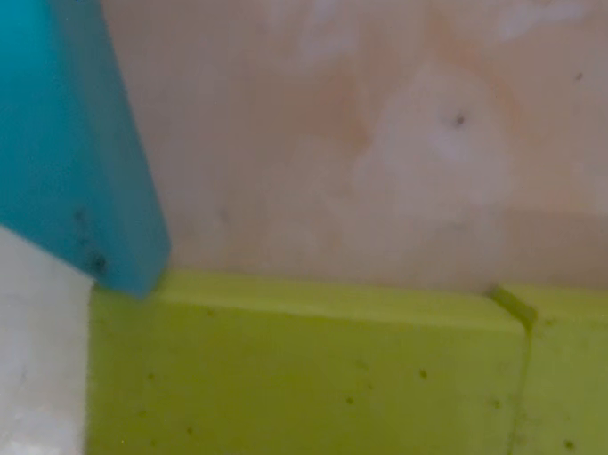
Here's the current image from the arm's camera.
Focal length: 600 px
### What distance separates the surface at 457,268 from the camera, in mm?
98 millimetres.

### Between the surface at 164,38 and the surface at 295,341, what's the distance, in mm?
45 millimetres.

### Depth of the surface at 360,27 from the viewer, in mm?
91 millimetres.

